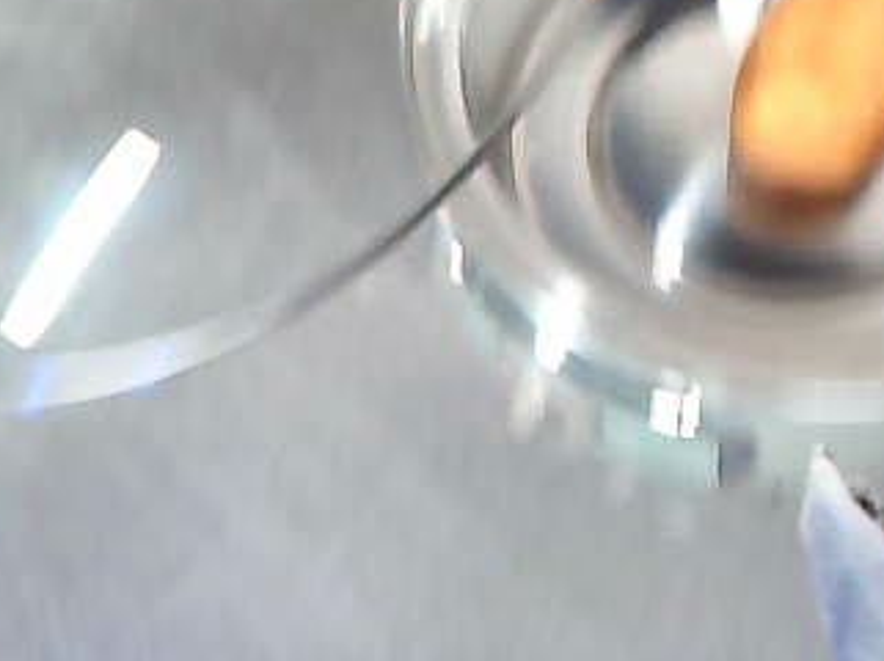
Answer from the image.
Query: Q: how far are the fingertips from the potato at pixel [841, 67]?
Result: 12in
